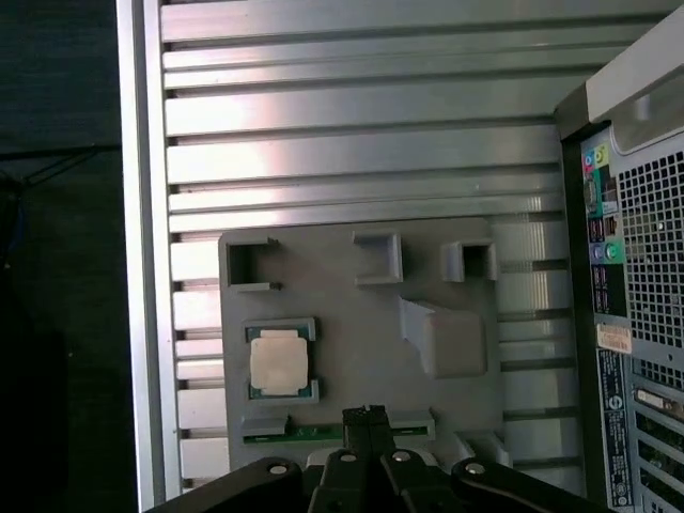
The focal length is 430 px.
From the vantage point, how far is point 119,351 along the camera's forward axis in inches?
46.06

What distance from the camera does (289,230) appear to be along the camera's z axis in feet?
1.113

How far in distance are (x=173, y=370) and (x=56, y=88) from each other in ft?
4.122

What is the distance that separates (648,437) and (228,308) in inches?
12.73

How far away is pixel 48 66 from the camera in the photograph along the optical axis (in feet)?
3.995

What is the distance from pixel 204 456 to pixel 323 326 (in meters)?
0.143

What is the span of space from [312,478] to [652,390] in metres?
0.285

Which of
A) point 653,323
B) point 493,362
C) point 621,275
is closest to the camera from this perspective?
point 653,323

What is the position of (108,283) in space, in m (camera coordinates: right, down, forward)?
(-0.649, 0.064, 1.182)

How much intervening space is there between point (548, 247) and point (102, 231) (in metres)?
1.199

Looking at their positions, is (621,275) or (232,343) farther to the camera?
(232,343)

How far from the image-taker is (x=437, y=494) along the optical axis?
0.302 ft

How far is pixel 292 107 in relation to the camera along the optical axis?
0.347 meters

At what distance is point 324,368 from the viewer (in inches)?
13.16

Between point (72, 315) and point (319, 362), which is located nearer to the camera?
point (319, 362)

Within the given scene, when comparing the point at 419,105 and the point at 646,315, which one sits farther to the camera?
the point at 419,105

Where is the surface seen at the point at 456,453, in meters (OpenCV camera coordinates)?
(0.090, 0.148, 0.323)

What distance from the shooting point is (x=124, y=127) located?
0.348 meters

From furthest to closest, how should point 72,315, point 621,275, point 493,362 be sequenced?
1. point 72,315
2. point 493,362
3. point 621,275

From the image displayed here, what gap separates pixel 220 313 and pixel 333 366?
9.9 centimetres

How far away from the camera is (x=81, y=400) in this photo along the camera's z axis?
1168 millimetres

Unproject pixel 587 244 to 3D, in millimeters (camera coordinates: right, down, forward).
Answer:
(190, -13, 323)

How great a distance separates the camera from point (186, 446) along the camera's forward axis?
340 mm
